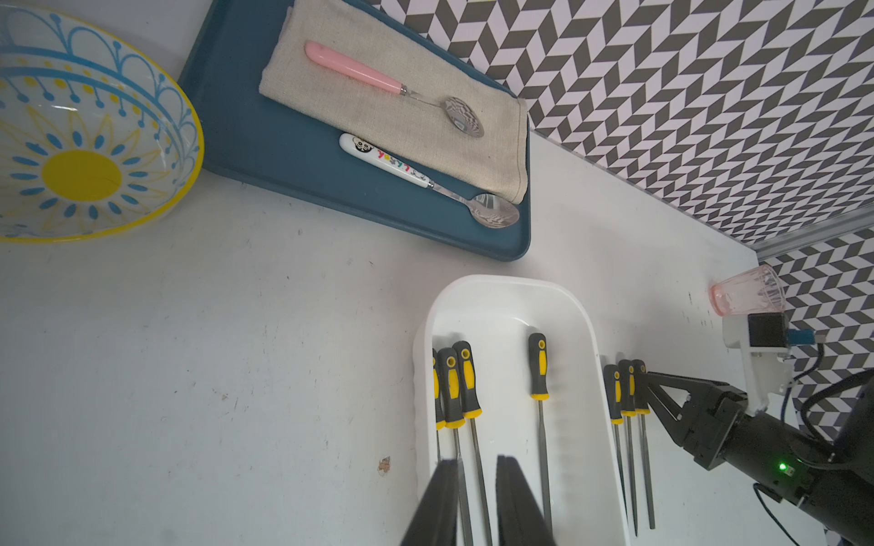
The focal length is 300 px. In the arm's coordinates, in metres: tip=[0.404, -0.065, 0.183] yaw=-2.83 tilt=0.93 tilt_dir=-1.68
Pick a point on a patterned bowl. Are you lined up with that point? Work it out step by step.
Patterned bowl: pixel (101, 135)
Spot straight below the gripper: (350, 427)
Offset right in the image ≈ -0.187 m
Offset up in the image ≈ 0.179 m
Image right, in the arm's axes = (cos(yaw), sin(yaw)) = (cos(-2.83), sin(-2.83)) = (-0.952, -0.307)
Image up, in the arm's axes = (-sin(yaw), cos(yaw)) = (0.307, -0.952)
Move = offset right × image right + offset up × image up = -0.187 × (-0.952, -0.307) + 0.179 × (0.307, -0.952) = (0.233, -0.113) m
New position = tip + move = (0.404, -0.065) + (0.233, -0.113) = (0.637, -0.178) m
Length of the move = √(0.233² + (-0.113)²) = 0.259 m
Lined up (within 0.02 m)? 0.259 ≥ 0.02, so no
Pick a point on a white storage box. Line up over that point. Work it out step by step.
White storage box: pixel (487, 310)
Spot straight below the gripper: (350, 427)
Offset right in the image ≈ 0.125 m
Offset up in the image ≈ 0.103 m
Image right, in the arm's axes = (cos(yaw), sin(yaw)) = (cos(-2.83), sin(-2.83)) = (-0.952, -0.307)
Image up, in the arm's axes = (-sin(yaw), cos(yaw)) = (0.307, -0.952)
Move = offset right × image right + offset up × image up = 0.125 × (-0.952, -0.307) + 0.103 × (0.307, -0.952) = (-0.087, -0.136) m
New position = tip + move = (0.404, -0.065) + (-0.087, -0.136) = (0.317, -0.201) m
Length of the move = √((-0.087)² + (-0.136)²) = 0.161 m
Already lined up (within 0.02 m)? 0.161 ≥ 0.02, so no
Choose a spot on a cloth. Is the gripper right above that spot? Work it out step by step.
Cloth: pixel (411, 128)
Spot straight below the gripper: (350, 427)
Offset right in the image ≈ 0.028 m
Offset up in the image ≈ 0.276 m
Image right, in the arm's axes = (cos(yaw), sin(yaw)) = (cos(-2.83), sin(-2.83)) = (-0.952, -0.307)
Image up, in the arm's axes = (-sin(yaw), cos(yaw)) = (0.307, -0.952)
Move = offset right × image right + offset up × image up = 0.028 × (-0.952, -0.307) + 0.276 × (0.307, -0.952) = (0.058, -0.271) m
New position = tip + move = (0.404, -0.065) + (0.058, -0.271) = (0.462, -0.336) m
Length of the move = √(0.058² + (-0.271)²) = 0.277 m
Lined up (within 0.02 m)? 0.277 ≥ 0.02, so no
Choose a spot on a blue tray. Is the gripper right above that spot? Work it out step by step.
Blue tray: pixel (274, 149)
Spot straight below the gripper: (350, 427)
Offset right in the image ≈ -0.089 m
Offset up in the image ≈ 0.213 m
Image right, in the arm's axes = (cos(yaw), sin(yaw)) = (cos(-2.83), sin(-2.83)) = (-0.952, -0.307)
Image up, in the arm's axes = (-sin(yaw), cos(yaw)) = (0.307, -0.952)
Move = offset right × image right + offset up × image up = -0.089 × (-0.952, -0.307) + 0.213 × (0.307, -0.952) = (0.150, -0.175) m
New position = tip + move = (0.404, -0.065) + (0.150, -0.175) = (0.554, -0.240) m
Length of the move = √(0.150² + (-0.175)²) = 0.230 m
Lined up (within 0.02 m)? 0.230 ≥ 0.02, so no
